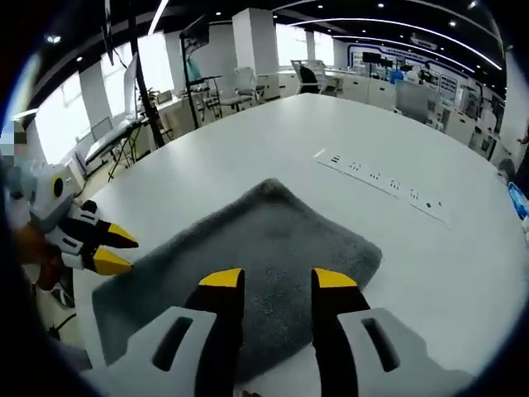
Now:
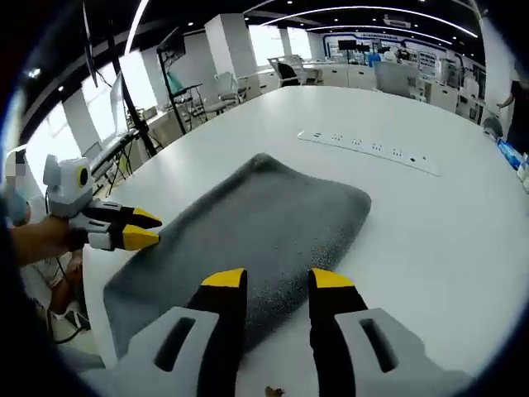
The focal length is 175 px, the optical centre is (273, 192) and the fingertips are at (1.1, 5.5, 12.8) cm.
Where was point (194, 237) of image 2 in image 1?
[189, 262]
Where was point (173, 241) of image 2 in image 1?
[165, 263]
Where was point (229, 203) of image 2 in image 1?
[232, 232]
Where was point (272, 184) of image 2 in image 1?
[282, 219]
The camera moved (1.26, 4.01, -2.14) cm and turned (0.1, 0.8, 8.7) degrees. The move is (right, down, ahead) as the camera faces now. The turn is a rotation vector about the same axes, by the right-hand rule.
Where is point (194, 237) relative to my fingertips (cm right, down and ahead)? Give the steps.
Same point in image 1: (189, 262)
Lens distortion: too large to triangulate
Depth: about 17.7 cm
Right of the camera: about -8.9 cm
Down from the camera: about 5.1 cm
Offset = (right, down, depth) - fingertips = (-8.9, 5.1, 17.7) - (1.1, 5.5, 12.8) = (-10.0, -0.4, 4.9) cm
Between the fingers? no
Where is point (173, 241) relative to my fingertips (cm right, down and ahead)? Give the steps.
Same point in image 1: (165, 263)
Lens distortion: too large to triangulate
Depth: about 17.3 cm
Right of the camera: about -11.6 cm
Down from the camera: about 5.8 cm
Offset = (right, down, depth) - fingertips = (-11.6, 5.8, 17.3) - (1.1, 5.5, 12.8) = (-12.7, 0.3, 4.5) cm
Between the fingers? no
